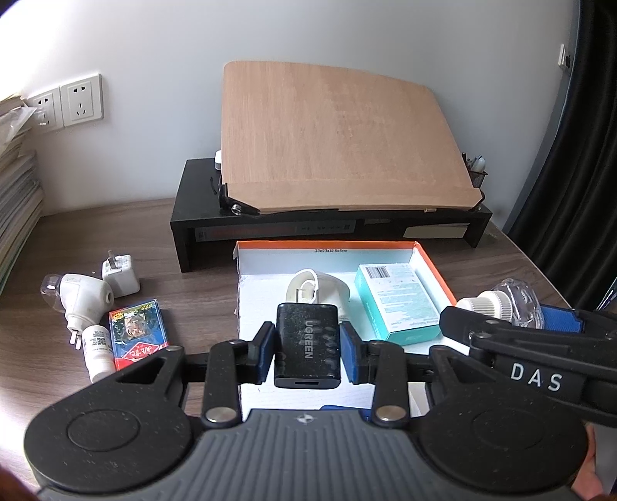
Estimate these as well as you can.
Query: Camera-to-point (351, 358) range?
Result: 10.8cm
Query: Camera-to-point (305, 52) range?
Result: 37.4cm
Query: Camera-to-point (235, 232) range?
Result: 37.7cm
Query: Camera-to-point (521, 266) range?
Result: 43.7cm
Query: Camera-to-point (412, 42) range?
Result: 38.7cm
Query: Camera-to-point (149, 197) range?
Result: 46.6cm
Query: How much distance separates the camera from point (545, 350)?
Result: 7.2cm
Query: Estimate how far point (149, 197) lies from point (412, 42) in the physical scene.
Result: 56.6cm
